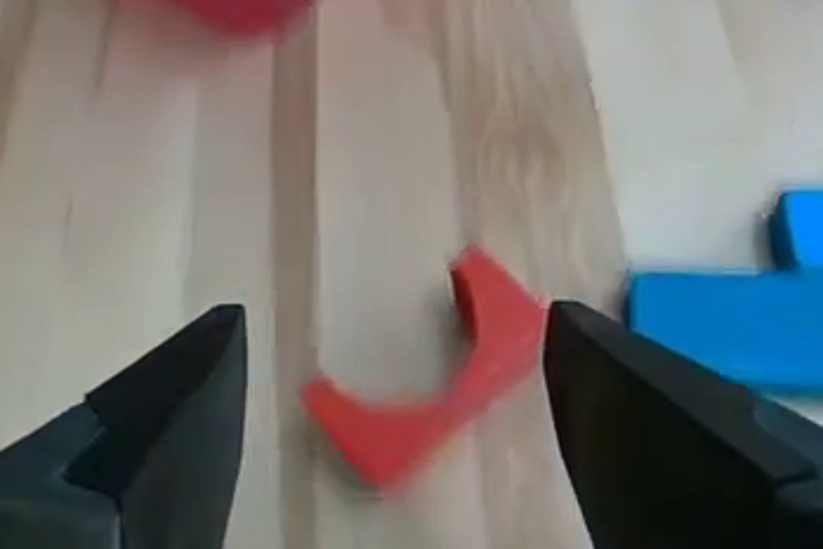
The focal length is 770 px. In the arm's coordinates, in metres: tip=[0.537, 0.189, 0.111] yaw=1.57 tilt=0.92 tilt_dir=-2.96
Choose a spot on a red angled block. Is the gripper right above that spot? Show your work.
Red angled block: at (385, 432)
Spot straight below the gripper: (458, 484)
Gap right in the picture ≈ -0.014 m
Gap up in the picture ≈ 0.007 m
Picture right, in the arm's axes = (cos(yaw), sin(yaw)) = (cos(1.57), sin(1.57)) = (0.001, 1.000)
Picture up, in the arm's axes = (-sin(yaw), cos(yaw)) = (-1.000, 0.001)
Move = gap right × picture right + gap up × picture up = -0.014 × (0.001, 1.000) + 0.007 × (-1.000, 0.001) = (-0.007, -0.014) m
Target = tip + move = (0.537, 0.189) + (-0.007, -0.014) = (0.530, 0.175) m
Length of the move = √((-0.007)² + (-0.014)²) = 0.016 m
Lined up (within 0.02 m)? 0.016 < 0.02, so yes
